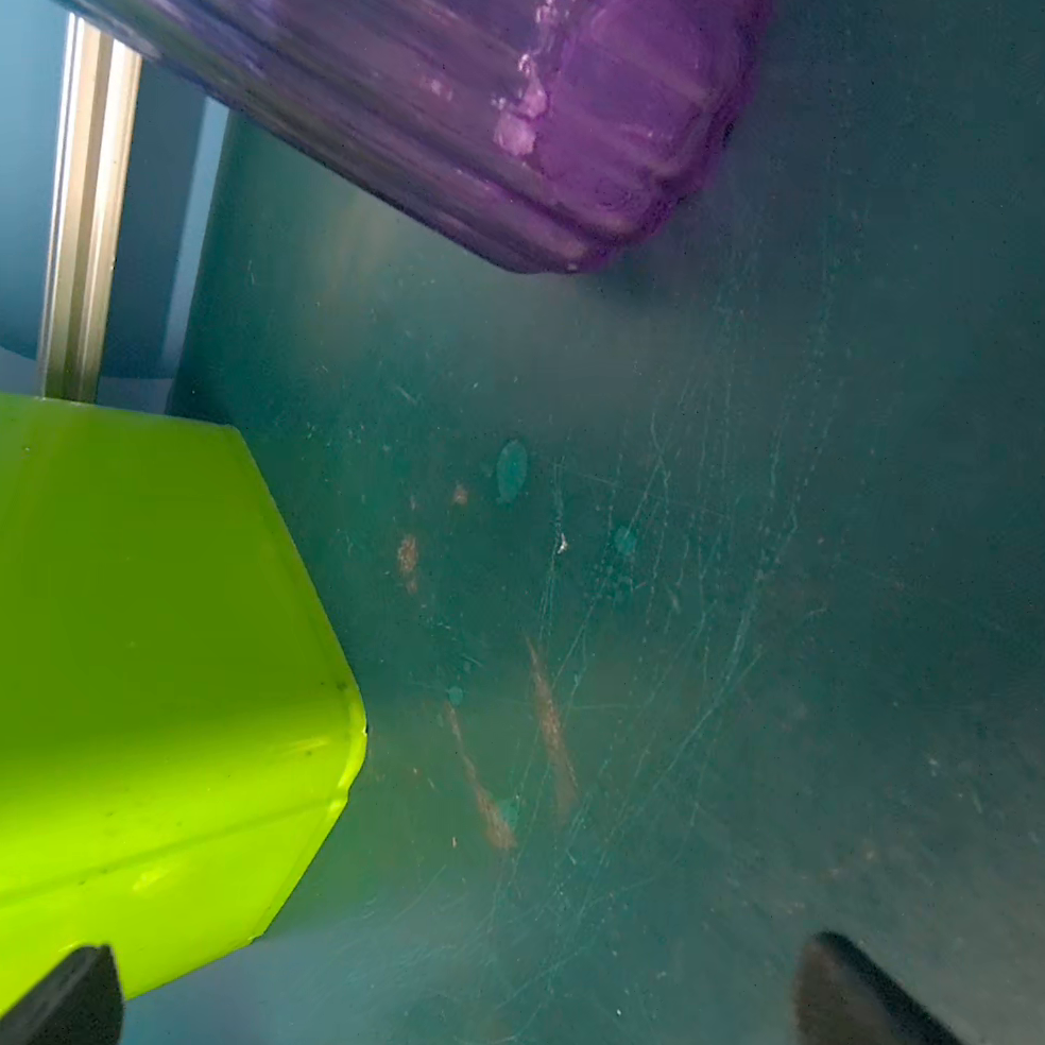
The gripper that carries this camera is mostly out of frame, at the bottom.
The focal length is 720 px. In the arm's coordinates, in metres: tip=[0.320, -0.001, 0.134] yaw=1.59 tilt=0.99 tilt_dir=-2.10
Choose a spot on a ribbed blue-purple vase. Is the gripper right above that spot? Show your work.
Ribbed blue-purple vase: pixel (531, 110)
Where the gripper would land: (838, 790)
Offset right in the picture ≈ -0.035 m
Offset up in the picture ≈ 0.142 m
Picture right, in the arm's axes = (cos(yaw), sin(yaw)) = (cos(1.59), sin(1.59)) = (-0.019, 1.000)
Picture up, in the arm's axes = (-sin(yaw), cos(yaw)) = (-1.000, -0.019)
Move = offset right × picture right + offset up × picture up = -0.035 × (-0.019, 1.000) + 0.142 × (-1.000, -0.019) = (-0.141, -0.038) m
Target = tip + move = (0.320, -0.001) + (-0.141, -0.038) = (0.179, -0.039) m
Distance to move = √((-0.141)² + (-0.038)²) = 0.146 m
Lined up (within 0.02 m)? 0.146 ≥ 0.02, so no
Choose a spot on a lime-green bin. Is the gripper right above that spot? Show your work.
Lime-green bin: pixel (36, 748)
Where the gripper would land: (838, 790)
Offset right in the picture ≈ -0.205 m
Offset up in the picture ≈ -0.009 m, ignoring height (the point only appears above the landing spot because of the viewpoint)
Picture right, in the arm's axes = (cos(yaw), sin(yaw)) = (cos(1.59), sin(1.59)) = (-0.019, 1.000)
Picture up, in the arm's axes = (-sin(yaw), cos(yaw)) = (-1.000, -0.019)
Move = offset right × picture right + offset up × picture up = -0.205 × (-0.019, 1.000) + (-0.009) × (-1.000, -0.019) = (0.013, -0.205) m
Target = tip + move = (0.320, -0.001) + (0.013, -0.205) = (0.333, -0.206) m
Distance to move = √(0.013² + (-0.205)²) = 0.205 m
Lined up (within 0.02 m)? 0.205 ≥ 0.02, so no
